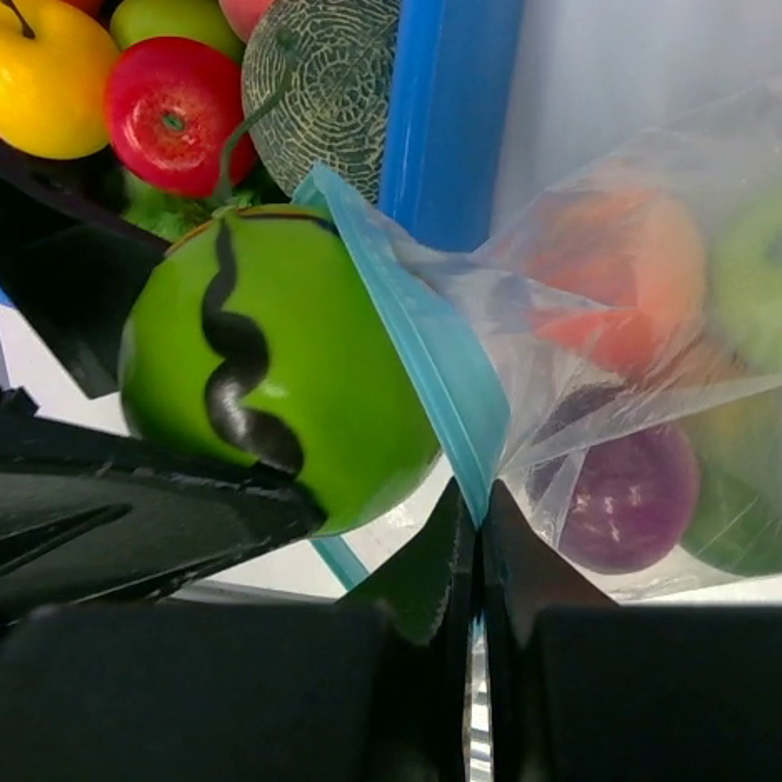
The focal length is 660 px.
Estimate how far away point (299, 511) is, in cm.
14.1
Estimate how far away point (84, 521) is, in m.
0.122
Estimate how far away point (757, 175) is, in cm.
28.1
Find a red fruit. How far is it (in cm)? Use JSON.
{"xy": [172, 100], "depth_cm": 32.0}
